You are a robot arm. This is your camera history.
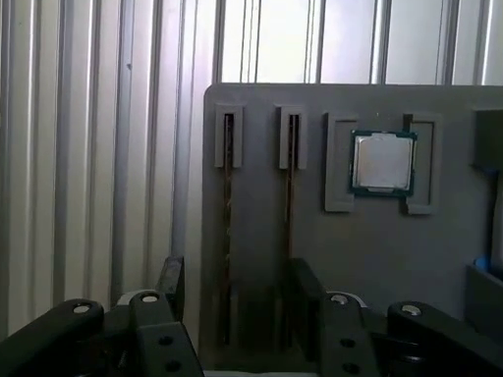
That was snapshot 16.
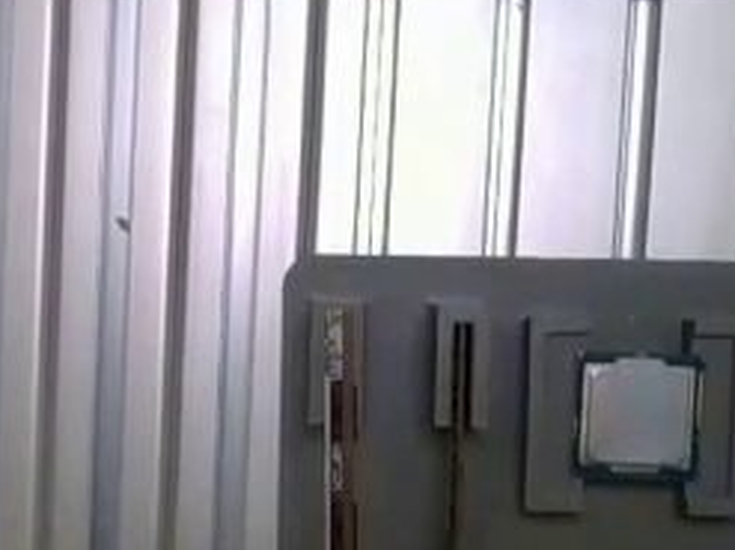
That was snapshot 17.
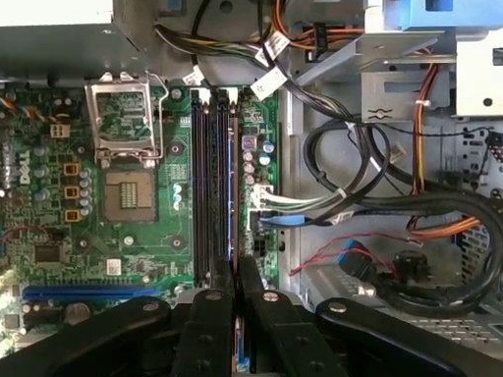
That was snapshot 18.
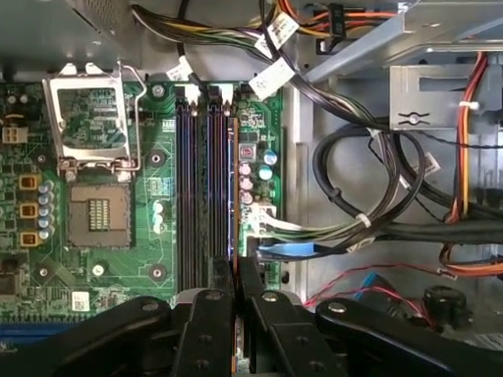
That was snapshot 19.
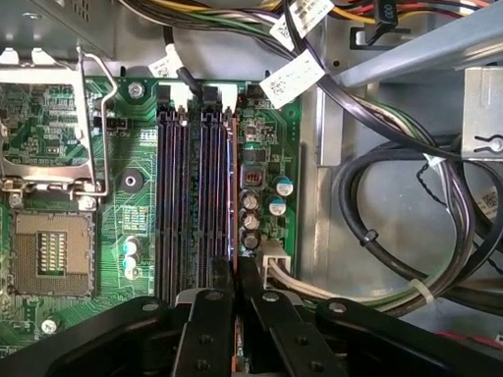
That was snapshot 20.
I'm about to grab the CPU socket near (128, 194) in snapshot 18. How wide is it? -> roughly 4.0 centimeters
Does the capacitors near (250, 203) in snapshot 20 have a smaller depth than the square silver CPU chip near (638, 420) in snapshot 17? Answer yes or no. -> yes
